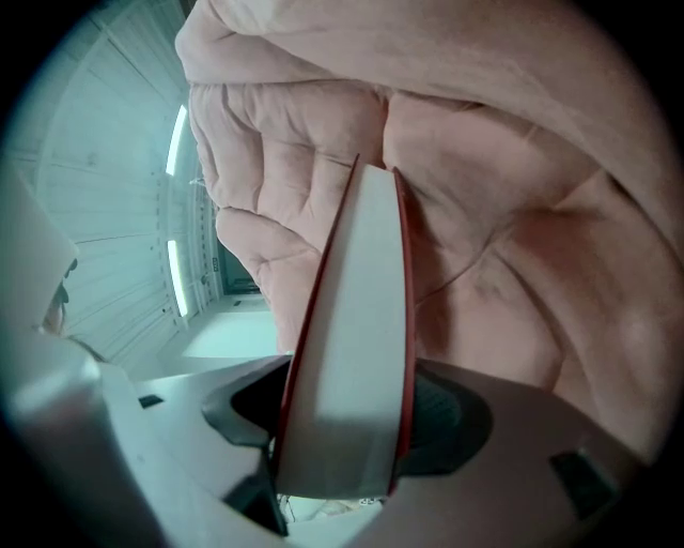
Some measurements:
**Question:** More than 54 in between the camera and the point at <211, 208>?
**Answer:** yes

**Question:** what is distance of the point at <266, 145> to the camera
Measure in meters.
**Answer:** 0.259 m.

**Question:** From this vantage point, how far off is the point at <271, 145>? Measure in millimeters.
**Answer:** Around 252 mm.

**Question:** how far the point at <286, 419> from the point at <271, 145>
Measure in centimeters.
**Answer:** Best guess: 40.2 cm.

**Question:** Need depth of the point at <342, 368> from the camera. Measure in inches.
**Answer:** 3.3 in.

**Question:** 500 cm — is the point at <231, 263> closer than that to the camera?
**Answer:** yes

